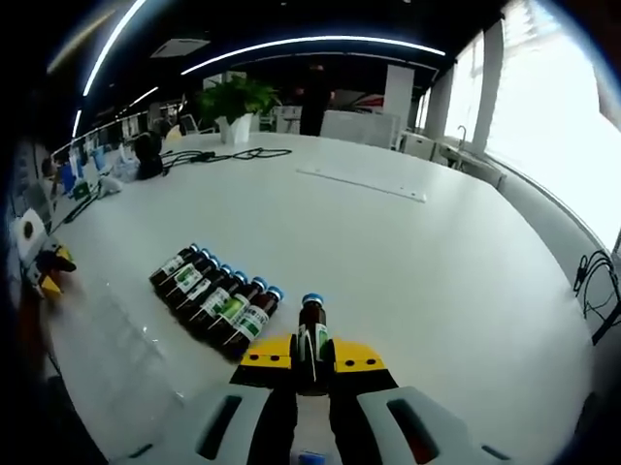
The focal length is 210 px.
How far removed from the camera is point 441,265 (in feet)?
0.750

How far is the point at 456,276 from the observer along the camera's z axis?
213 millimetres

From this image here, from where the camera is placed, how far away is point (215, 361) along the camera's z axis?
0.117m

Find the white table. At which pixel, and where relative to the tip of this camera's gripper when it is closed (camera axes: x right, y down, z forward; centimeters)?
[408,262], offset (9.6, -2.5, 10.3)

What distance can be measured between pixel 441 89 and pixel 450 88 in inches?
25.55

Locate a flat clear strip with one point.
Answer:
[364,181]

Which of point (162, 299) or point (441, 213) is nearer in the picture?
point (162, 299)

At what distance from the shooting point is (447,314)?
6.59 inches

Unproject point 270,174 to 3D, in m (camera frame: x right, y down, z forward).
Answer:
(-0.113, -0.141, 0.440)

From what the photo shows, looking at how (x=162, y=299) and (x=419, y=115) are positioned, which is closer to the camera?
(x=162, y=299)

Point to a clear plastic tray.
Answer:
[112,334]

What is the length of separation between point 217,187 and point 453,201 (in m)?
0.549

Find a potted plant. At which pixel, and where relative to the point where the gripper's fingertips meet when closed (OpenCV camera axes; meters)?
(235,105), offset (-0.350, -0.583, 0.514)

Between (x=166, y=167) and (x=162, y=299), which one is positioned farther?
(x=166, y=167)

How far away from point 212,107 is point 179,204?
0.587 meters

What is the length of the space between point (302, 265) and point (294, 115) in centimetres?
439.4

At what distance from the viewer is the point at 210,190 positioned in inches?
14.04

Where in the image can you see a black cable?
[228, 154]

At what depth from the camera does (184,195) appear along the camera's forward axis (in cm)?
33.6

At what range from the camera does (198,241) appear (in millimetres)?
228

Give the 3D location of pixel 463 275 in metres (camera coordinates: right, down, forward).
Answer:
(0.186, 0.050, 0.214)

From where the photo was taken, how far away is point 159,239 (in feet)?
0.727
